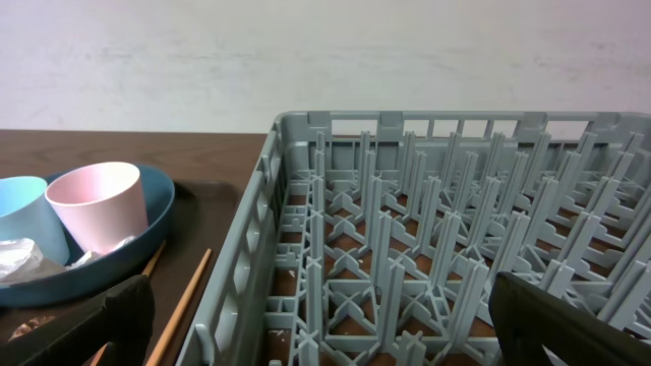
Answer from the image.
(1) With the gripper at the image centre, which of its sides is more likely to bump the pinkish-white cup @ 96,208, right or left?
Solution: left
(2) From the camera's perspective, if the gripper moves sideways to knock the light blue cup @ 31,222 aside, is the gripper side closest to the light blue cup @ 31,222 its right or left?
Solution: left
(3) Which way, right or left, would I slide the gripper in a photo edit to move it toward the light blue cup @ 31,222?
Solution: left
